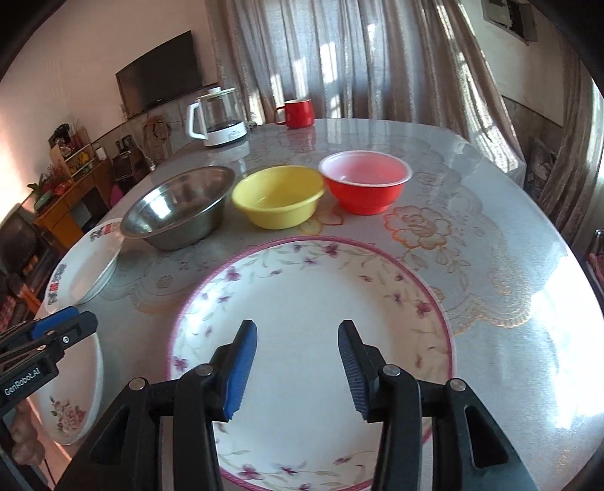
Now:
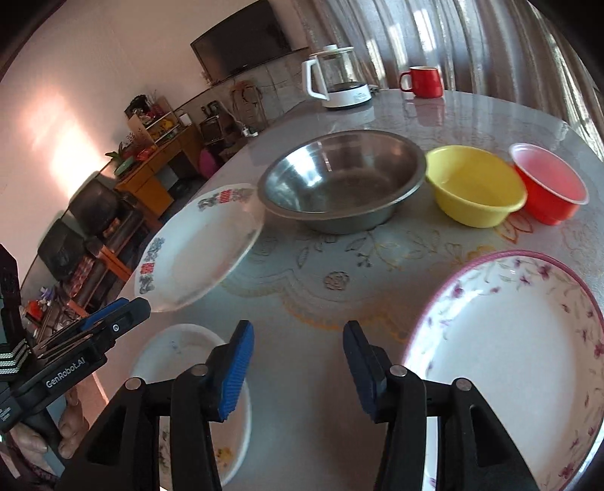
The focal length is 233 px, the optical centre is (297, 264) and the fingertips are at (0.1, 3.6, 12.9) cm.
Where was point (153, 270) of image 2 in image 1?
[57, 289]
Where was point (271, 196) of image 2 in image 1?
[131, 226]
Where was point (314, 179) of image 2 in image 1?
[165, 212]
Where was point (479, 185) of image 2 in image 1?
[294, 196]
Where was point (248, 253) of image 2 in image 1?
[115, 270]
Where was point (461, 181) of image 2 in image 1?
[279, 195]
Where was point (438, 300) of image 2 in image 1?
[209, 282]
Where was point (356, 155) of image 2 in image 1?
[191, 189]
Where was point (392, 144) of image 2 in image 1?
[217, 176]
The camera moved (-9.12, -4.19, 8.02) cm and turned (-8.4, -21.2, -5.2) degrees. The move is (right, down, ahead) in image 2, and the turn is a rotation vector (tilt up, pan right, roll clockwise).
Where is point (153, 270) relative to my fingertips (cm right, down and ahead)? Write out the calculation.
Same point in image 1: (57, 289)
Lens distortion: too large to triangulate
Estimated depth ≈ 25.9 cm
Right of the camera ≈ -18.6 cm
Down from the camera ≈ 0.9 cm
Offset = (right, down, depth) − fingertips = (-18.6, 0.9, 25.9) − (0.1, 3.6, 12.9) = (-18.7, -2.7, 13.0) cm
Between the fingers? no
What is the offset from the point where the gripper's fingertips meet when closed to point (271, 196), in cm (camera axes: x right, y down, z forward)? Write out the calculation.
Same point in image 1: (131, 226)
Lens distortion: too large to triangulate
Estimated depth ≈ 22.4 cm
Right of the camera ≈ -2.5 cm
Down from the camera ≈ -6.8 cm
Offset = (right, down, depth) − fingertips = (-2.5, -6.8, 22.4) − (0.1, 3.6, 12.9) = (-2.6, -10.4, 9.5) cm
Between the fingers? no
